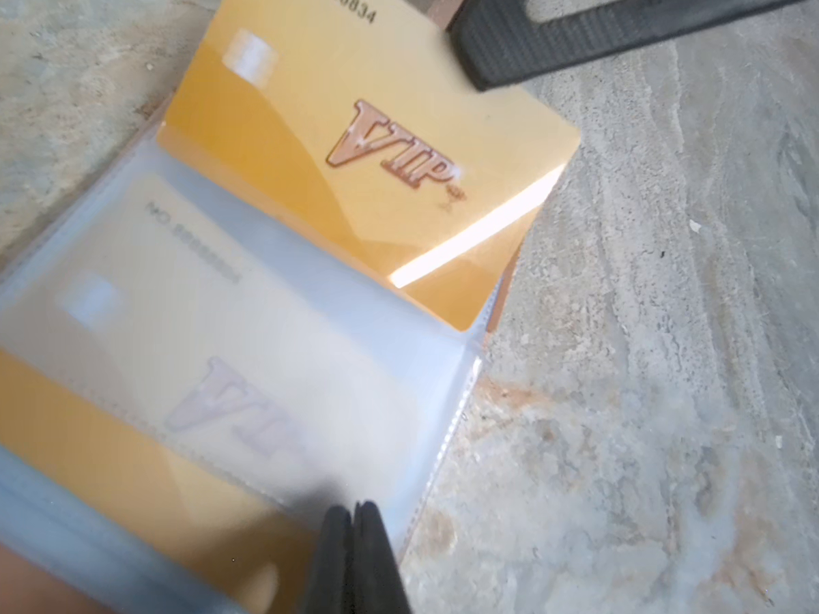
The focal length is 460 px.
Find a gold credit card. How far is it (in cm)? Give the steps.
Pixel: (329, 113)
Endpoints: (210, 24), (531, 222)
Span in pixels = √((531 − 210)² + (222 − 24)²) = 377 px
True span ≈ 8.6 cm
Depth = focal length × true span / span in pixels = 460 × 8.6 / 377 = 10.5 cm
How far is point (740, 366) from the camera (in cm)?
18.1
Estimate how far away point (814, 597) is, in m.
0.159
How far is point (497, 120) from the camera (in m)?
0.106
